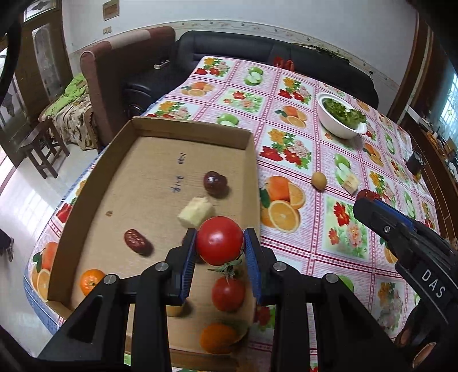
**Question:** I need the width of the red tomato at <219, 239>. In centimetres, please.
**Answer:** 3.1 centimetres.

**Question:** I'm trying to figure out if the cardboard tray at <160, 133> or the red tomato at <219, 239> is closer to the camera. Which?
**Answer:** The red tomato.

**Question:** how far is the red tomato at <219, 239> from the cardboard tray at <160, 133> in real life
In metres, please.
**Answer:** 0.235 metres.

